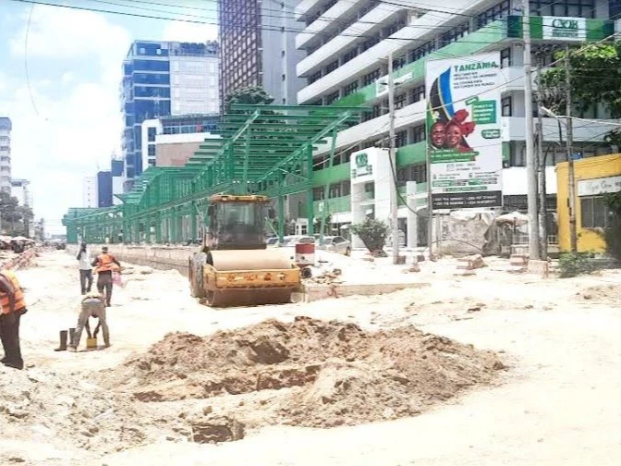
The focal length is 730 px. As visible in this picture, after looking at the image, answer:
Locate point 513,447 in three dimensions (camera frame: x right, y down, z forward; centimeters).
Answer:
(167, 176, 604)

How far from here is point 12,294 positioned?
9355mm

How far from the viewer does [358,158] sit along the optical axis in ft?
172

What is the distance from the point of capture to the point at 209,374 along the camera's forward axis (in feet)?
30.3

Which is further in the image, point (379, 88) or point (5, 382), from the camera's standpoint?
point (379, 88)

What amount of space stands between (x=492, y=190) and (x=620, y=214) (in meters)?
12.5

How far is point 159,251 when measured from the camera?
4212 cm

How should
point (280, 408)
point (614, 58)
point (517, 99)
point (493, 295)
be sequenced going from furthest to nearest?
point (517, 99) → point (614, 58) → point (493, 295) → point (280, 408)

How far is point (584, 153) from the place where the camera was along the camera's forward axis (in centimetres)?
4341

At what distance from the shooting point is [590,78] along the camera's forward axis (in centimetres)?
2564

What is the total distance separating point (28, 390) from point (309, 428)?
2615 mm

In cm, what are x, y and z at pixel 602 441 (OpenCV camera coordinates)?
(240, 172, 606)

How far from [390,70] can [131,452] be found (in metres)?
28.9

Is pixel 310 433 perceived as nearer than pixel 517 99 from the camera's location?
Yes

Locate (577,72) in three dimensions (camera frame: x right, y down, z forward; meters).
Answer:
(9.43, -5.67, 25.95)

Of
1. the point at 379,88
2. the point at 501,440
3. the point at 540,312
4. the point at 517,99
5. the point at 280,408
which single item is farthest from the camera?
the point at 379,88

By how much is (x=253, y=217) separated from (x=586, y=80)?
45.4ft

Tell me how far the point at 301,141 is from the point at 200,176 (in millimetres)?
14101

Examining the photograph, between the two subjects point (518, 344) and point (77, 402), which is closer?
point (77, 402)

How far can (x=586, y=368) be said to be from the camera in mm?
8733

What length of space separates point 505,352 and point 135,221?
62.3 metres

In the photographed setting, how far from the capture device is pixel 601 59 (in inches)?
978

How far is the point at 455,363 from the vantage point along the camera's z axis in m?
8.57
